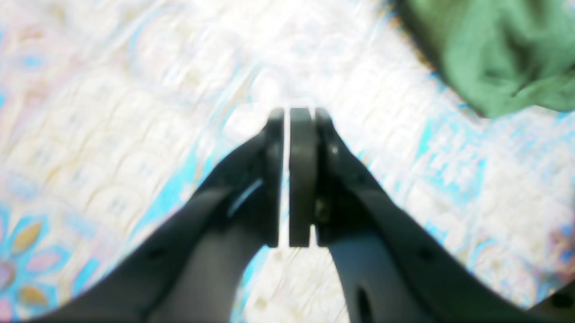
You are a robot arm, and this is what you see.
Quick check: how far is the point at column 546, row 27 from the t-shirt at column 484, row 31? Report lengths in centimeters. Just about 12.4cm.
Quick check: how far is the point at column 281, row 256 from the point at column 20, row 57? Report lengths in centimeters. Just about 22.8cm.
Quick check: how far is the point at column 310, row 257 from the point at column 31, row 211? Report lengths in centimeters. Just about 18.5cm.
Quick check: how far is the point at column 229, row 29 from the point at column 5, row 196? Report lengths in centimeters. Just about 20.1cm.
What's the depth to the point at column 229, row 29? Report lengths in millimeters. Around 286mm.
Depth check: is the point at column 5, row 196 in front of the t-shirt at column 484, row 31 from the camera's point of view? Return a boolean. true
